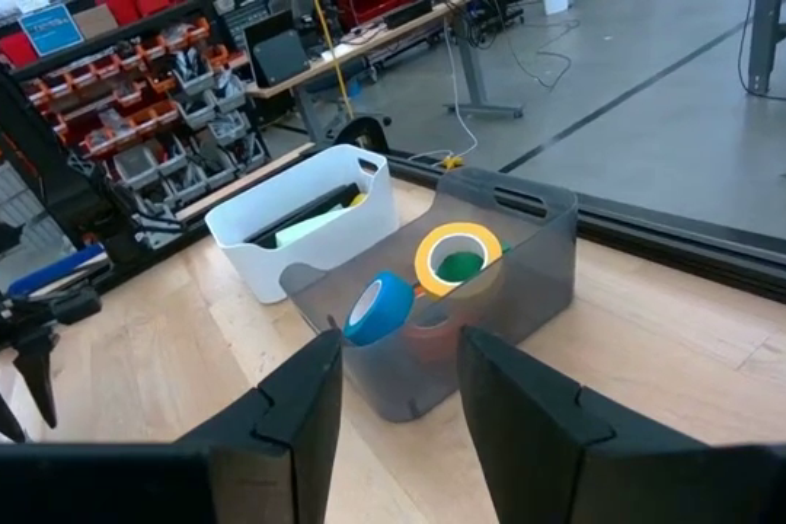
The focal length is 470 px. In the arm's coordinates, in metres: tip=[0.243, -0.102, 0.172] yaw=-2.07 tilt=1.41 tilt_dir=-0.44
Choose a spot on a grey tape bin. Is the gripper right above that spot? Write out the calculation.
Grey tape bin: at (526, 284)
Where the gripper would land: below the picture
Error right in the picture ≈ 0.065 m
Error up in the picture ≈ 0.181 m
Picture right, in the arm's axes = (cos(yaw), sin(yaw)) = (cos(-2.07), sin(-2.07)) = (-0.479, -0.878)
Picture up, in the arm's axes = (-sin(yaw), cos(yaw)) = (0.878, -0.479)
Move = error right × picture right + error up × picture up = 0.065 × (-0.479, -0.878) + 0.181 × (0.878, -0.479) = (0.128, -0.144) m
Target = tip + move = (0.243, -0.102) + (0.128, -0.144) = (0.371, -0.246) m
Distance to move = √(0.128² + (-0.144)²) = 0.193 m
Lined up (within 0.02 m)? 0.193 ≥ 0.02, so no
